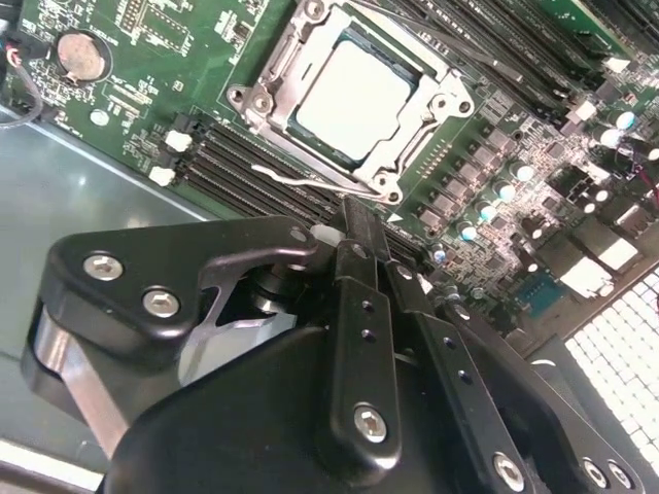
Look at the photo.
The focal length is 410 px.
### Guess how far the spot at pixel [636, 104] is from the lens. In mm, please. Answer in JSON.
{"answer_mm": 199}

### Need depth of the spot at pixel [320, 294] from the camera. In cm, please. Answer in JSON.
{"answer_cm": 11.0}

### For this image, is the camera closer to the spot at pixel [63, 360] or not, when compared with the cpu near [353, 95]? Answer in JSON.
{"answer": true}

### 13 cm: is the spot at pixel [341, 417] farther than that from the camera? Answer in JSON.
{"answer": false}

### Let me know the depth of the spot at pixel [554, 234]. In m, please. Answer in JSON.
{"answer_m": 0.234}

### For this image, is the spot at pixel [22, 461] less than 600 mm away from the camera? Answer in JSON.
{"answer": true}

